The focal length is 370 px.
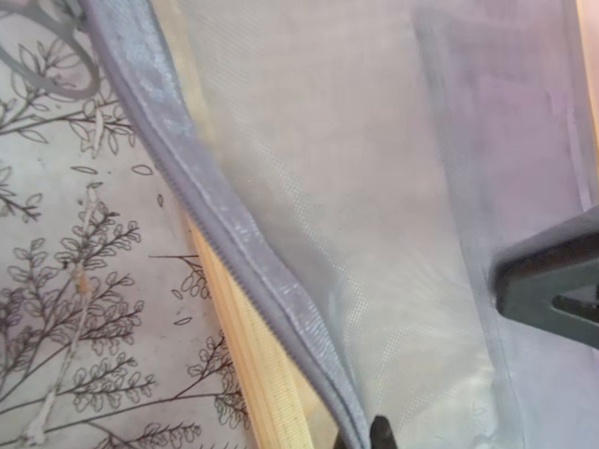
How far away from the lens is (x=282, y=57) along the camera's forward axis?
0.134 metres

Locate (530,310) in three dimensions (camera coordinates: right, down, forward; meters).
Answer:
(0.075, 0.026, 0.108)

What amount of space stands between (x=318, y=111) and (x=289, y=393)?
0.091 m

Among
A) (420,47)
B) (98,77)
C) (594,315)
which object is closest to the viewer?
(594,315)

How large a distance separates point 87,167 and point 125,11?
43 mm

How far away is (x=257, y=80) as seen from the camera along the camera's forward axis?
0.131 metres

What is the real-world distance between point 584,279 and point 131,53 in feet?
0.471

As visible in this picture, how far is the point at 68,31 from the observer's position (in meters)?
0.120

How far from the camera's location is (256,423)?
12.1 cm

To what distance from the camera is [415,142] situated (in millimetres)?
153

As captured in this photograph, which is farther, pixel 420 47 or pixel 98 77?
pixel 420 47

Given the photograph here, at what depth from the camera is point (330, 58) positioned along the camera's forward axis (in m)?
0.141

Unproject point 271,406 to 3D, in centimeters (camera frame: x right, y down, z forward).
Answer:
(-0.8, 5.3, 12.0)

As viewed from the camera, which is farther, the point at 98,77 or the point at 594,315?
the point at 98,77

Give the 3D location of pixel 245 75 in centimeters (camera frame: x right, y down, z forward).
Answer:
(-1.7, -4.7, 13.1)

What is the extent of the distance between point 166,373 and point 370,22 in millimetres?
141

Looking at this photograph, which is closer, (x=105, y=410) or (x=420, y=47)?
(x=105, y=410)

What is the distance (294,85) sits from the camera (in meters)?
0.135

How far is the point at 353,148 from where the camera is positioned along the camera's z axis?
141 mm

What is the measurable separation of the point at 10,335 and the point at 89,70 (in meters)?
0.069

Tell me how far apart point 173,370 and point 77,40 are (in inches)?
3.71

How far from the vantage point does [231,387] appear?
126 mm

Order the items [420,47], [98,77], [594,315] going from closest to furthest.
[594,315]
[98,77]
[420,47]
